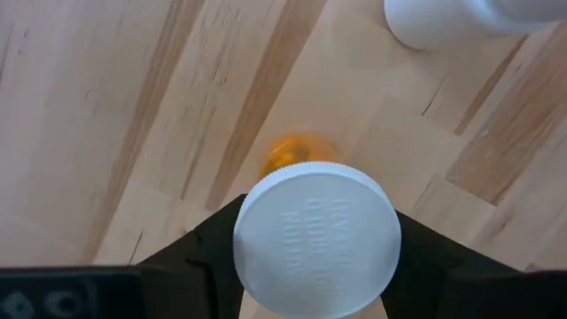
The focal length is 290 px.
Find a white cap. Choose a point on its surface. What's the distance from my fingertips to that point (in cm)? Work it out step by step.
Where the fingertips would meet: at (312, 211), depth ≈ 11.0 cm
White cap: at (317, 233), depth ≈ 7.2 cm
Ahead = object depth - fingertip depth = 7.2 - 11.0 = -3.8 cm
Right of the fingertips ≈ -0.2 cm
Down from the fingertips ≈ -0.1 cm
Straight-line distance = √(ahead² + right² + down²) = √((-3.8)² + (-0.2)² + (-0.1)²) = 3.8 cm
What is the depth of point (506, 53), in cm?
13.2
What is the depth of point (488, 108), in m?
0.138
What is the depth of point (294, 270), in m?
0.074
